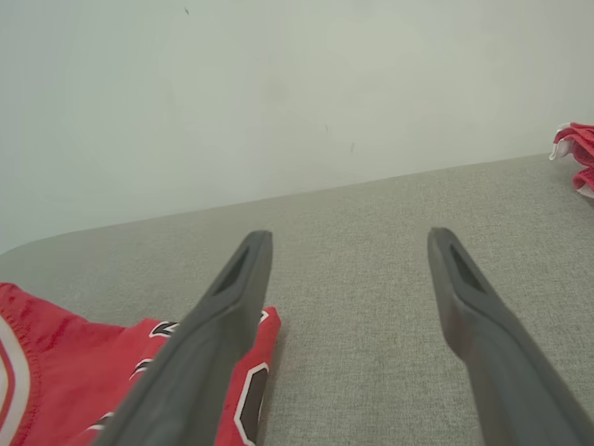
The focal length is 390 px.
Measured from the camera, the farther of pixel (41, 397) and pixel (462, 299) is pixel (41, 397).
The straight-line distance between pixel (391, 146) and pixel (461, 151) is 4 inches.
Relative to the camera, pixel (391, 146) sits at a depth of 24 inches.
